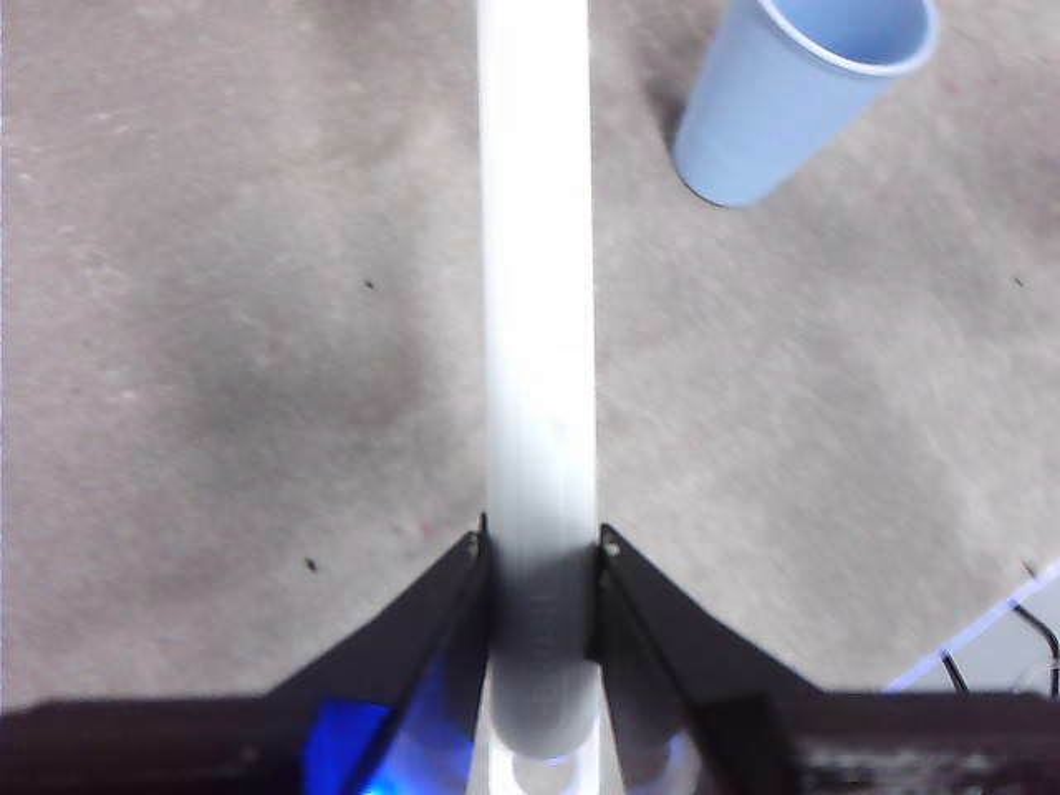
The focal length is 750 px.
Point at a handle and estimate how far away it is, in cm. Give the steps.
Location: (535, 330)
Endpoints: (486, 398), (593, 396)
Apparent size = √((593 - 486)² + (398 - 396)²) = 107 px
Real size ≈ 1.7 cm
Depth = focal length × real size / apparent size = 750 × 1.7 / 107 = 11.9 cm
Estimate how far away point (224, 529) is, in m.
0.277
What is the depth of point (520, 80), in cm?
11.4
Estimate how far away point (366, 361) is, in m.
0.312
